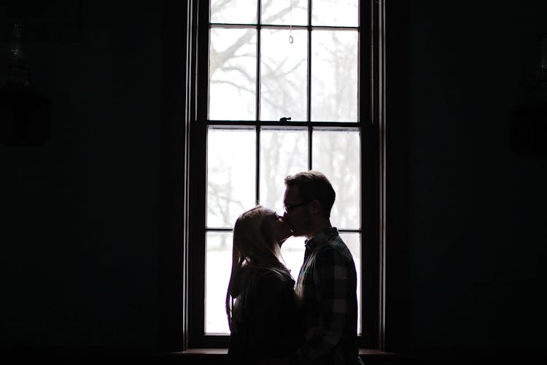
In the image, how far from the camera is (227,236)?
9.29 feet

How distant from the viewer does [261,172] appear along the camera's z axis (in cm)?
285

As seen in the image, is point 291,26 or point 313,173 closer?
point 313,173

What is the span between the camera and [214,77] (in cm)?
288

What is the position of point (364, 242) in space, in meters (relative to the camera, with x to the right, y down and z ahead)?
(0.51, 0.34, 2.80)

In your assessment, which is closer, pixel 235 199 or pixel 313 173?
pixel 313 173

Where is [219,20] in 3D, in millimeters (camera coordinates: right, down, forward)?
(-318, -948, 2902)

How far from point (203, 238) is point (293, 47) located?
122 cm

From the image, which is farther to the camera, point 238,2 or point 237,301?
point 238,2

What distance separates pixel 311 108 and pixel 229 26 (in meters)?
0.67

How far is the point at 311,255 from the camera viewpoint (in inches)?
78.5

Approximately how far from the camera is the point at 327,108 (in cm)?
288

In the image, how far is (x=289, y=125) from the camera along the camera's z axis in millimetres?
2836

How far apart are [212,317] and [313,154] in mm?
1094

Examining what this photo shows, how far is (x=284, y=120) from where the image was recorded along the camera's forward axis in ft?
9.34

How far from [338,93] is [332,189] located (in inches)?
40.0

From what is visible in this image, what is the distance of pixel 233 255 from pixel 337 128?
1.11 m

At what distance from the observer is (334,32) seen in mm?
2916

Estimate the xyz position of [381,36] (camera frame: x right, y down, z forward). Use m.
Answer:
(0.60, -0.82, 2.77)

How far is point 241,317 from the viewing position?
190cm

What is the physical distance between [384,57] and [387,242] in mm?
1007
